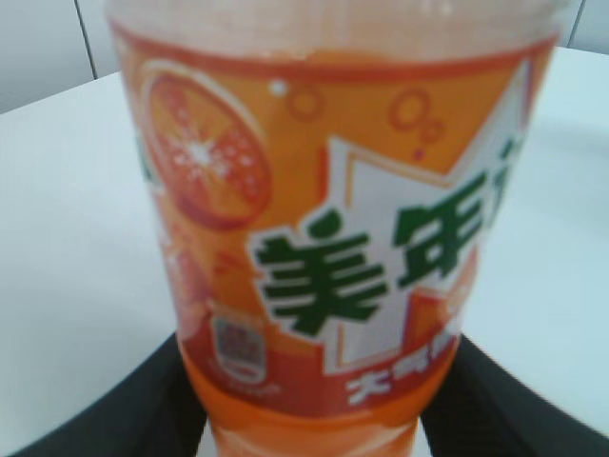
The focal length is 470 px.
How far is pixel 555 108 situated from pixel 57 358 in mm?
424

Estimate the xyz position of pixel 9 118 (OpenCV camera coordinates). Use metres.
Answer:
(-0.247, -0.079, 0.397)

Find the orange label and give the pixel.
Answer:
(333, 248)

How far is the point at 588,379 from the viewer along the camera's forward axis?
0.20 meters

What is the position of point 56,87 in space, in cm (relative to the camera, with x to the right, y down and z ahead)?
(-27.4, -13.9, 52.2)

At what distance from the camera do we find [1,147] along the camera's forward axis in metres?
0.36

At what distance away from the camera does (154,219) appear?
285 millimetres

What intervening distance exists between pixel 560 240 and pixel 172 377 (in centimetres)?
25.3

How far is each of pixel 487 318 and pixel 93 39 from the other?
20.04 inches

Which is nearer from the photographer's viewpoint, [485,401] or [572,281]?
[485,401]

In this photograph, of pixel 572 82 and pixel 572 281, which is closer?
pixel 572 281

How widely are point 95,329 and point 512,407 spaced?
19.2 cm

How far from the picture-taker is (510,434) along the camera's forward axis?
0.231 feet

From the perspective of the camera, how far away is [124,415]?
77 mm

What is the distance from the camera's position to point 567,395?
0.626 feet

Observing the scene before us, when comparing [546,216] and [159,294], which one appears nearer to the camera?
[159,294]

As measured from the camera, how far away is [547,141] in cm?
36.9

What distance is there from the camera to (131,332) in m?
0.21
